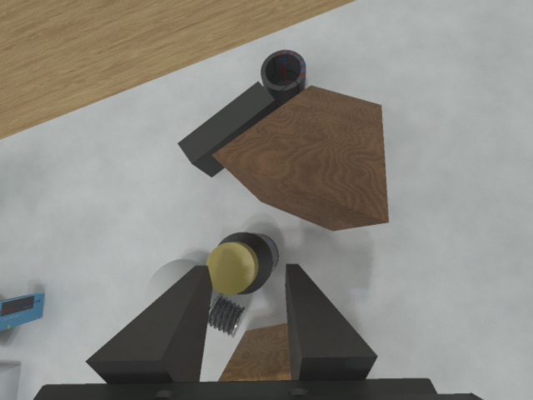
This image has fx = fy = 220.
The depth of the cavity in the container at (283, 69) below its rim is 35 millimeters.
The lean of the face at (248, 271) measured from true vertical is 90°.
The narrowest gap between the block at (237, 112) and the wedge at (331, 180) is 14 millimeters.
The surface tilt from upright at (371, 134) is 46°.
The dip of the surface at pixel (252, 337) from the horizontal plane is 90°.
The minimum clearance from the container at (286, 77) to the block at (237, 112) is 6 millimeters.
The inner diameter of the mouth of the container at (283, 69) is 34 millimeters.
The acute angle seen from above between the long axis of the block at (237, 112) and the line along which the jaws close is 36°.
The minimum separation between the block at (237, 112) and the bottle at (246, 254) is 74 millimeters.
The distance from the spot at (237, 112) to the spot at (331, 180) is 131 millimeters.
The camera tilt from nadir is 12°.
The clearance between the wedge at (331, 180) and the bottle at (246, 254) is 29 millimeters.
